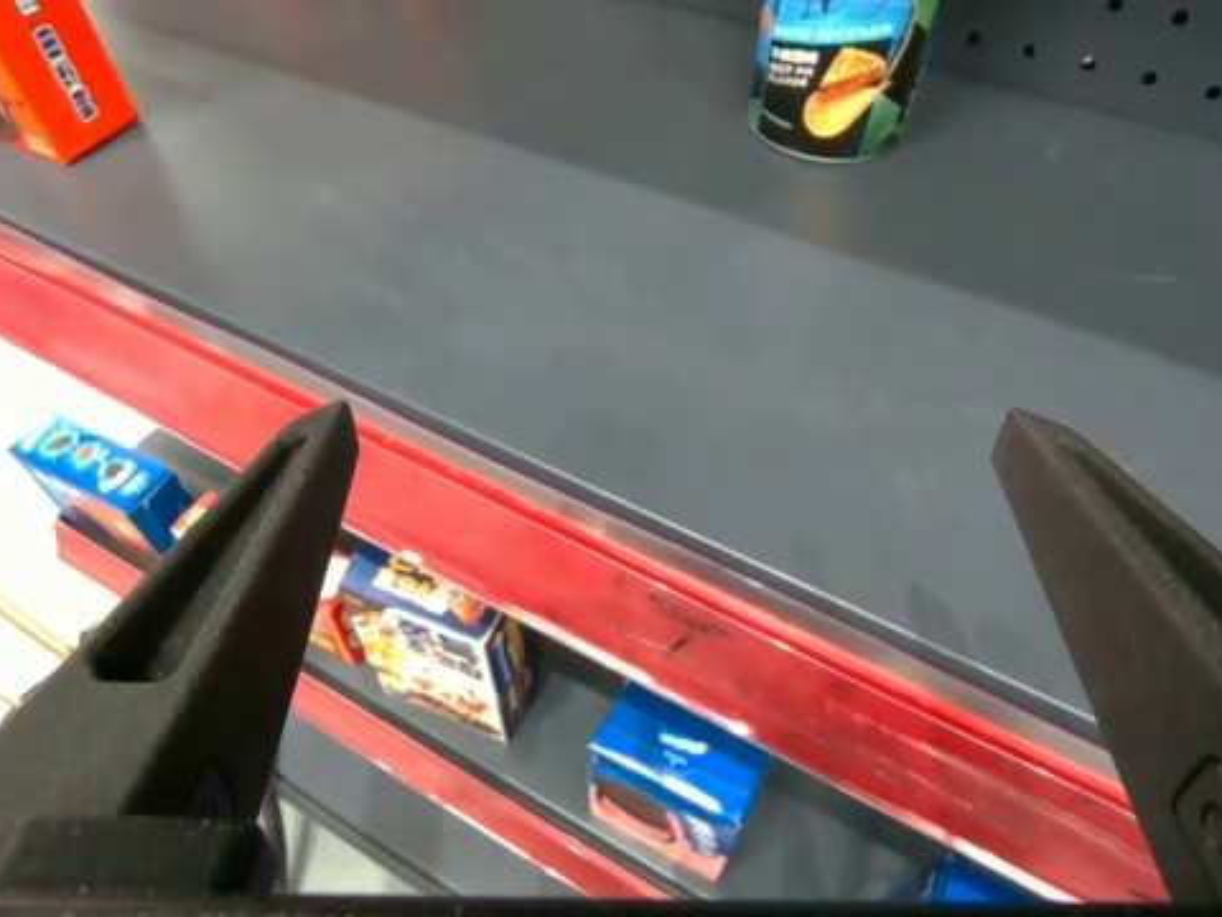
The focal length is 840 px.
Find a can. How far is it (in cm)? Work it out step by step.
Position in the image: (838, 47)
Edges: (752, 81), (917, 81)
Span in pixels = 917 - 752 = 165 px
True span ≈ 6.8 cm
Distance from the camera = focal length * true span / span in pixels = 840 * 6.8 / 165 = 34.6 cm
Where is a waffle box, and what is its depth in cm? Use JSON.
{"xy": [441, 645], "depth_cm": 51.4}
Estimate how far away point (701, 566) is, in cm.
25.3
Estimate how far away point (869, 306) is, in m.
0.32
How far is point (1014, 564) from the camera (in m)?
0.25
